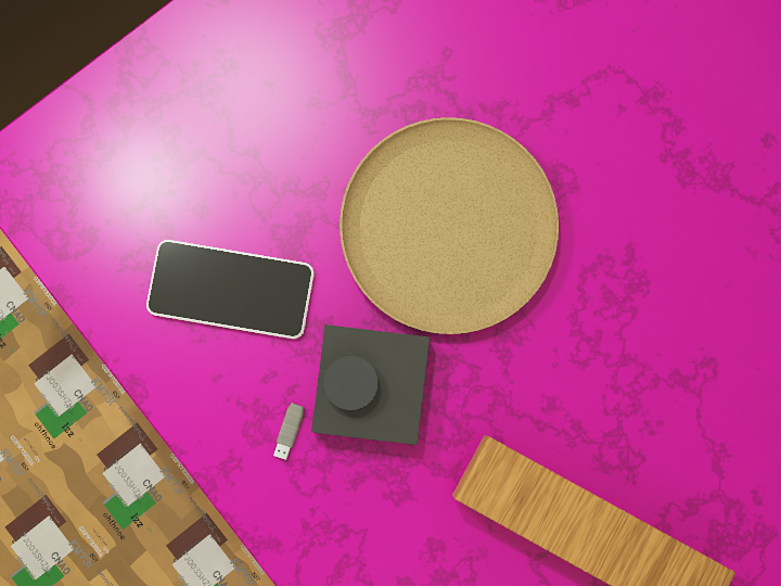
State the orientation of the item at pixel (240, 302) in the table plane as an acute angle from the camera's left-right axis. Approx. 10 degrees
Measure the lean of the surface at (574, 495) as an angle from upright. Approx. 90 degrees
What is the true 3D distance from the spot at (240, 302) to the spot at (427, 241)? Approx. 17.9cm
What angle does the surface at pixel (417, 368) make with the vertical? Approx. 90 degrees
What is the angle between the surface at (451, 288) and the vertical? Approx. 90 degrees
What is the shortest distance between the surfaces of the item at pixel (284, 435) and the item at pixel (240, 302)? Approx. 5.8cm
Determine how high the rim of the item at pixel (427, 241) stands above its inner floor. Approx. 1.5cm
